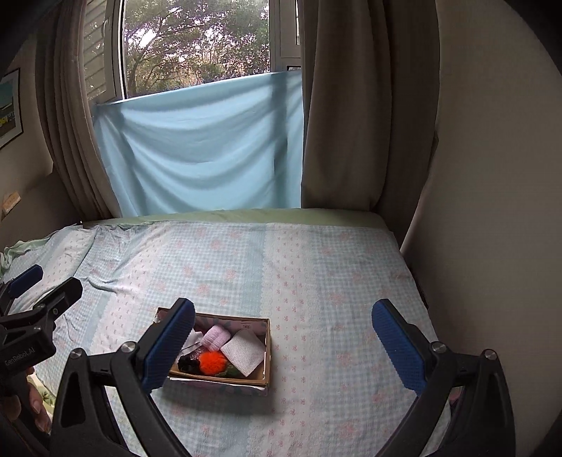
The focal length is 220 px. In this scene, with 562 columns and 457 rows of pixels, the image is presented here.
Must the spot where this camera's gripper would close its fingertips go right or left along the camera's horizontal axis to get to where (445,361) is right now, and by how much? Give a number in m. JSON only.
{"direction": "right", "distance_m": 0.064}

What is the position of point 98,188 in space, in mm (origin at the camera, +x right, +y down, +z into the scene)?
(-1056, -296, 888)

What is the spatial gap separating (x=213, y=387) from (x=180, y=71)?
1300mm

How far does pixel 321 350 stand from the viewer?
0.503 m

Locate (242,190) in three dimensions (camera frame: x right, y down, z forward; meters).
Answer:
(-0.214, -0.268, 1.159)

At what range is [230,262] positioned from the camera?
74.3 cm

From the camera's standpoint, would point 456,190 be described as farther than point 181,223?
No

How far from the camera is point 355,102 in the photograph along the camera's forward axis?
63.4 cm

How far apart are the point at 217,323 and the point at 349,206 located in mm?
743

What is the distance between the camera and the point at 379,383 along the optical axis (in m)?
0.408

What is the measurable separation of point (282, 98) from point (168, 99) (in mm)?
569

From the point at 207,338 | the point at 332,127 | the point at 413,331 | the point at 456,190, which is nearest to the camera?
the point at 413,331

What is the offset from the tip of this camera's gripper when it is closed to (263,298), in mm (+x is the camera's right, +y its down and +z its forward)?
(-54, 142, 506)

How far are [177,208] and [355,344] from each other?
1.198m

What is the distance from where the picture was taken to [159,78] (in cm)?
75.9

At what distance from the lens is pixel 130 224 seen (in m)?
0.925

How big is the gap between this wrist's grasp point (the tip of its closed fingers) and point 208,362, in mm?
421

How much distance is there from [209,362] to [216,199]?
0.942 meters

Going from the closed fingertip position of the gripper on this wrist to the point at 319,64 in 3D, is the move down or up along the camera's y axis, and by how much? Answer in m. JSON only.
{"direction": "up", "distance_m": 0.652}

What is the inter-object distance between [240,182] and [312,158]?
45.7 centimetres

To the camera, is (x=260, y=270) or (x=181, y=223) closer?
(x=260, y=270)

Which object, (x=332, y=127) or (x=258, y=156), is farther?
(x=258, y=156)

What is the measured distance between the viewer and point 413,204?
846 mm

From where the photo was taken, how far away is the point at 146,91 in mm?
789

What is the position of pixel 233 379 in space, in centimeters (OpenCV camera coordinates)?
(-10.8, 32.1, 40.9)

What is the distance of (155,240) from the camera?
2.735 feet

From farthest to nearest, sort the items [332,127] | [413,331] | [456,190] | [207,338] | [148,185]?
1. [148,185]
2. [332,127]
3. [456,190]
4. [207,338]
5. [413,331]
